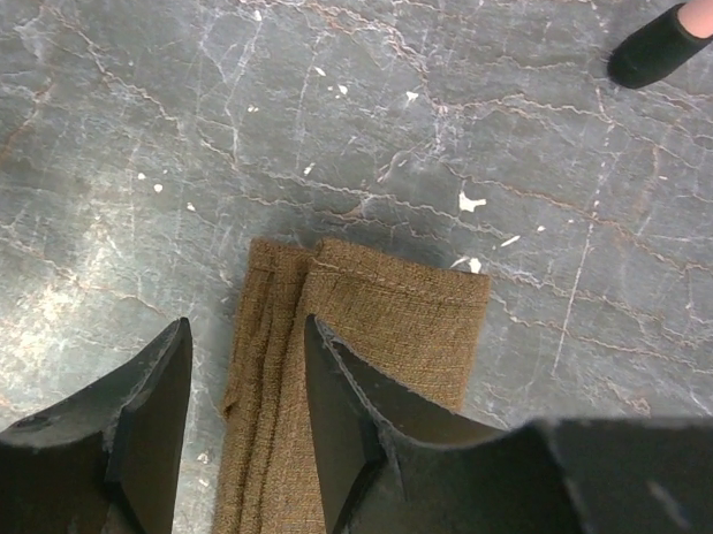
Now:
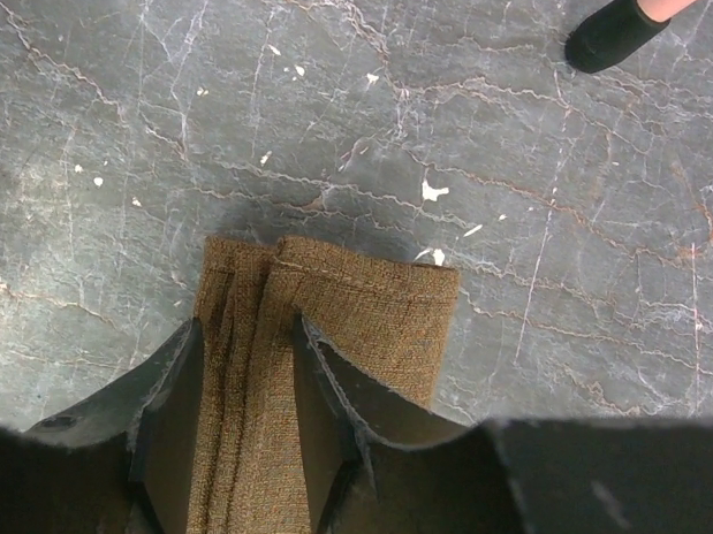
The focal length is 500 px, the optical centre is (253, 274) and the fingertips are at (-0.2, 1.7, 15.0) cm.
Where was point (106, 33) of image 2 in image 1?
[170, 58]
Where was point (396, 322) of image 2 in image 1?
[427, 323]
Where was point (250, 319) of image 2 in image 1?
[287, 315]
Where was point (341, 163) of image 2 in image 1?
[380, 175]
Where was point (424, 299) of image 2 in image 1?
[454, 302]
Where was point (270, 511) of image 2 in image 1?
[301, 498]
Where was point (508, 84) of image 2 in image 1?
[548, 100]
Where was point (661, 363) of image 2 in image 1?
out of view
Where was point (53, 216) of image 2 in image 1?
[118, 218]
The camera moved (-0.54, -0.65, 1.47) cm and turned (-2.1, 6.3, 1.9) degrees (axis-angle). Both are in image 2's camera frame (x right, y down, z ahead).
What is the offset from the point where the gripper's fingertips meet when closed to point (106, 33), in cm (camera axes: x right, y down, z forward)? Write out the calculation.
In image 1: (170, 58)
Lens distortion: small
With the camera's turn undone = (170, 58) rotated by (2.1, -6.3, -1.9) degrees = (102, 34)
Parallax in x = 102 − 106 = -4 px, too small to triangulate
Depth by eye ≈ 15.8 cm
Right of the camera = (x − centre x) × depth / focal length = (106 − 253) × 15.8 / 500 = -4.6 cm
Down from the camera = (y − centre y) × depth / focal length = (33 − 274) × 15.8 / 500 = -7.6 cm
From the fingertips = (right, down, depth) − fingertips = (-4.6, -7.6, 15.8) − (-0.2, 1.7, 15.0) = (-4.4, -9.3, 0.8) cm
Is that point where the fingertips would close? no
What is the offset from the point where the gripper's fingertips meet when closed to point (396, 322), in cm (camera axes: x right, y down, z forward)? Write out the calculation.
In image 1: (427, 323)
Lens distortion: small
With the camera's turn undone = (427, 323) rotated by (2.1, -6.3, -1.9) degrees = (368, 299)
Parallax in x = 368 − 396 = -28 px
Pixels from centre = 368 − 253 = 115 px
Depth = (focal length × move right − pixels from centre × move ahead) / parallax = (500 × (-0.54) − 115 × 1.47) / (-28) = (-270 − 169.05) / (-28) = -439.05 / (-28) = 15.7 cm
Right of the camera = (x − centre x) × depth / focal length = (396 − 253) × 15.7 / 500 = 4.5 cm
Down from the camera = (y − centre y) × depth / focal length = (322 − 274) × 15.7 / 500 = 1.5 cm
From the fingertips = (right, down, depth) − fingertips = (4.5, 1.5, 15.7) − (-0.2, 1.7, 15.0) = (4.7, -0.2, 0.7) cm
Is that point where the fingertips would close? maybe
